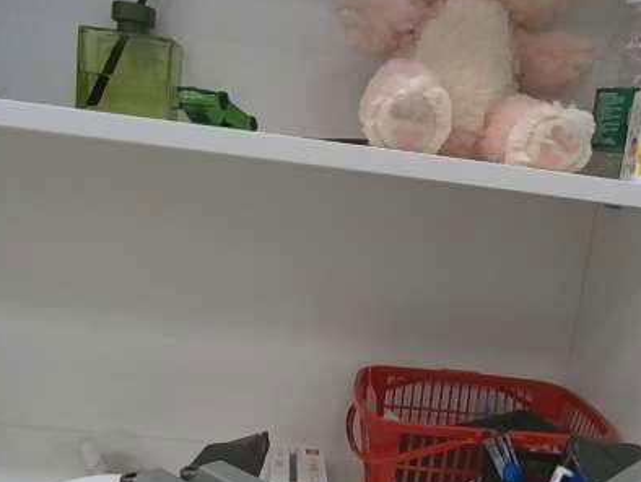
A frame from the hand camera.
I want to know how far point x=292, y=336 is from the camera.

Approx. 72.5 cm

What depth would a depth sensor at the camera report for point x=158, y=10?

Approx. 69.7 cm

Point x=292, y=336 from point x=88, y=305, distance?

Approx. 22.6 cm

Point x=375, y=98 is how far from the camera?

Approx. 50.5 cm

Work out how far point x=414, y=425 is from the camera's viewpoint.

Approx. 54.3 cm

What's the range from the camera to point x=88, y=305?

Approx. 72.8 cm

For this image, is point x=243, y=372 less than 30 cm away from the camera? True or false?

False

